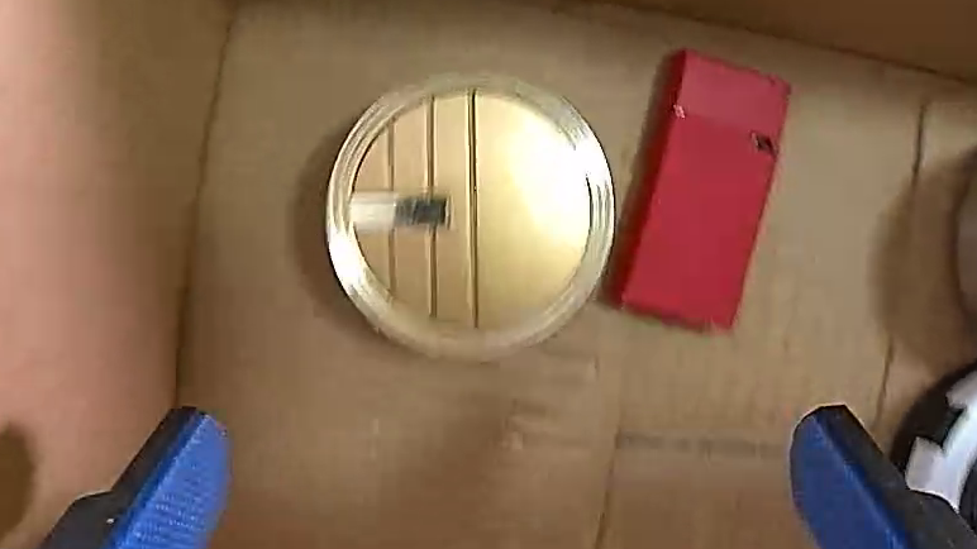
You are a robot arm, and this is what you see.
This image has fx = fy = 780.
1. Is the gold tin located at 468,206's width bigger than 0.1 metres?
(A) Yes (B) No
B
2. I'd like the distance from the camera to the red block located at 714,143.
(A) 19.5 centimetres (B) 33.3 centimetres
A
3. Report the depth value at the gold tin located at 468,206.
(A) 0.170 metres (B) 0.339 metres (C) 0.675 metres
A
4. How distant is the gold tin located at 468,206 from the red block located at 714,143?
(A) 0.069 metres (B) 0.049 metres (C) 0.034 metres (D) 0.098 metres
A
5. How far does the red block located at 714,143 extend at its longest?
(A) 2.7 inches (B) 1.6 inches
A
